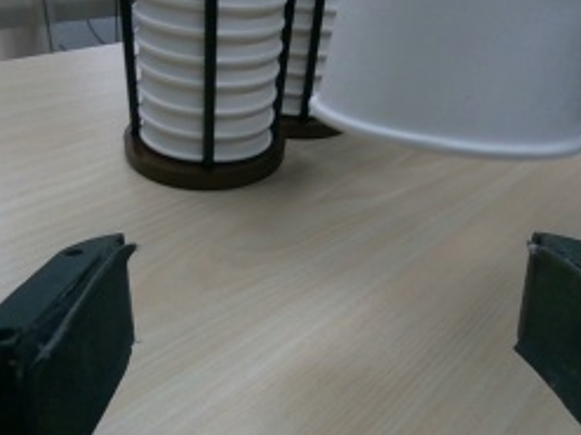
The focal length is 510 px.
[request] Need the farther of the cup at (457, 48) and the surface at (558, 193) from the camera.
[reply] The surface at (558, 193) is farther.
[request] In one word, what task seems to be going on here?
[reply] Stacking
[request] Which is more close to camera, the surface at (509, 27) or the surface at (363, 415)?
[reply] The surface at (509, 27) is nearer the lens.
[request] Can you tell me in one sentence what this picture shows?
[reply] Dark gripper fingers frame a light wood-grain tabletop, with white ribbed stacks in dark-barred holders at the back and a smooth white cup-like object at the upper right.
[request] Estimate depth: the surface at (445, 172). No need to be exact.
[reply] Roughly 13 inches.
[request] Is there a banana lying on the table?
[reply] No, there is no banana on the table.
